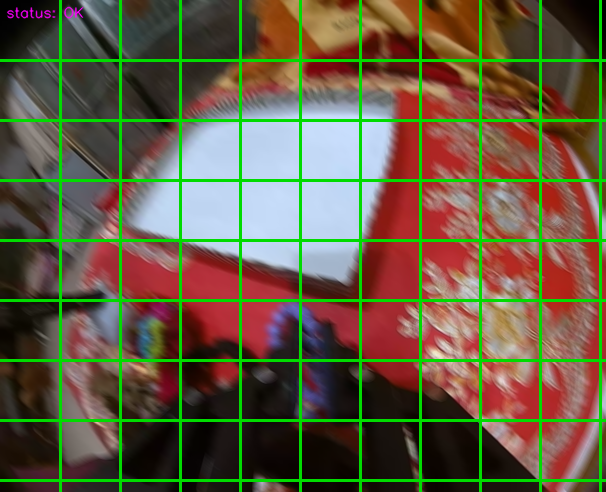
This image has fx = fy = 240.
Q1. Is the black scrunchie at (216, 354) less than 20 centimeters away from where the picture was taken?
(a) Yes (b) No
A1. (a)

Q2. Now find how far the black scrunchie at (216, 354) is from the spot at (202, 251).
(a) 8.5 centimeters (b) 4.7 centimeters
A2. (a)

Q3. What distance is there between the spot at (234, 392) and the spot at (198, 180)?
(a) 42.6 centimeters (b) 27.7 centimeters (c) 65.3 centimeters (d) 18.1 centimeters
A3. (b)

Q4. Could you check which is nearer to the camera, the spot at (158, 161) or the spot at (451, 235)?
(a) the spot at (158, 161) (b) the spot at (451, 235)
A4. (b)

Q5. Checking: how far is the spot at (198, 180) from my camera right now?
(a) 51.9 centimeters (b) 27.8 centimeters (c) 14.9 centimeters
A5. (b)

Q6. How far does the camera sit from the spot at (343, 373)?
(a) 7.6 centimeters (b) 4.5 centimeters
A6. (a)

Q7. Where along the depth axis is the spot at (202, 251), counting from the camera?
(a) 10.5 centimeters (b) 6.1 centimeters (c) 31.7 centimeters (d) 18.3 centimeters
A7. (d)

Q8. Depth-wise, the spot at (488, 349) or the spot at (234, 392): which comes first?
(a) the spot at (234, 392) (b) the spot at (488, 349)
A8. (a)

